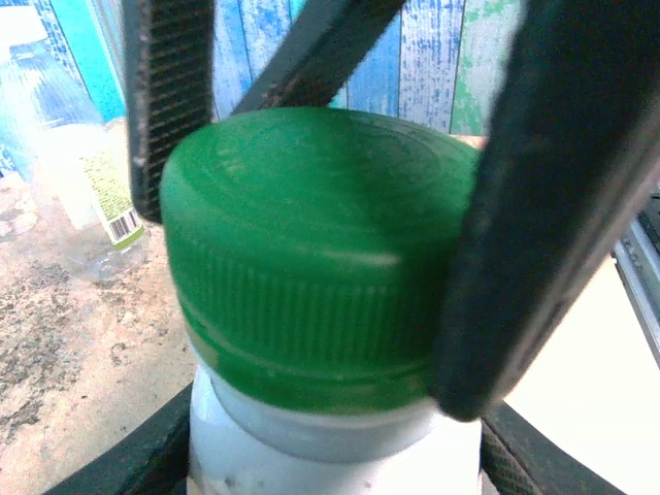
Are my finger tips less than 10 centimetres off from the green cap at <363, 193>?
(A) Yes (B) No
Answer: (A) Yes
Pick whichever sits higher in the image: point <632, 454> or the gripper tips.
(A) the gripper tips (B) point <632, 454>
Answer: (A) the gripper tips
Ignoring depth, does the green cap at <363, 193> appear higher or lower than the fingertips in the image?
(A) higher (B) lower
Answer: (A) higher
